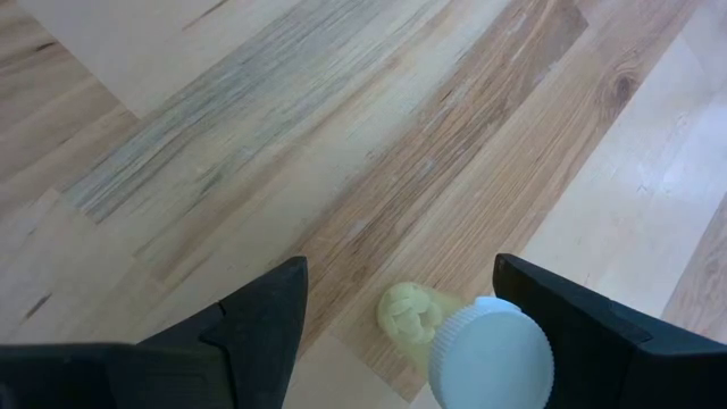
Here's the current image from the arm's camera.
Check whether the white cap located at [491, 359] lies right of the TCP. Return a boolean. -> true
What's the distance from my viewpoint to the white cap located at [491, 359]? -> 2.8 inches
